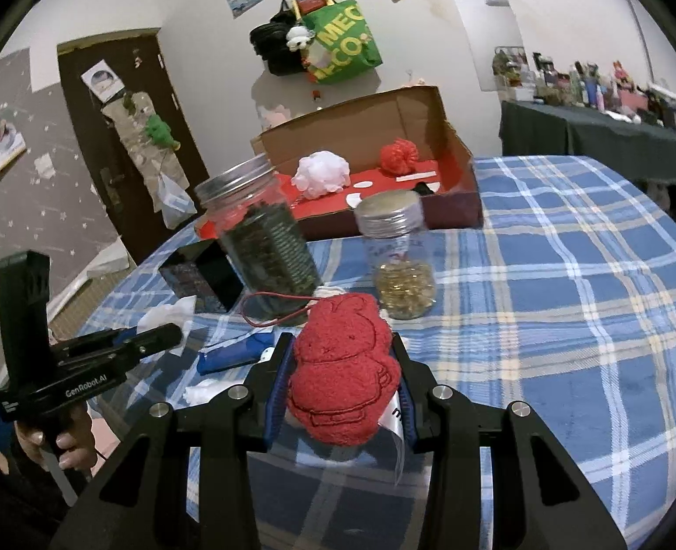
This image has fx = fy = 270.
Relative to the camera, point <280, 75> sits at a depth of 1.06 meters.
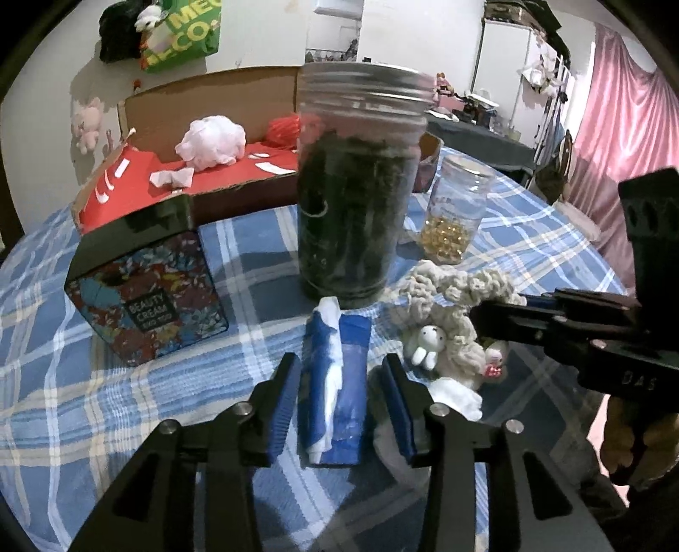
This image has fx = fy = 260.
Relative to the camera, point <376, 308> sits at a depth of 0.15 meters.
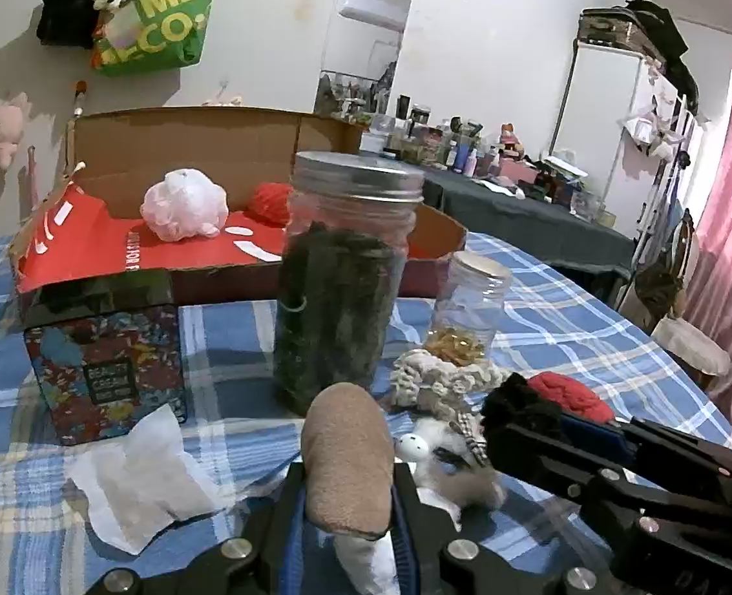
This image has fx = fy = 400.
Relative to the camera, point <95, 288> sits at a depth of 0.14 meters.
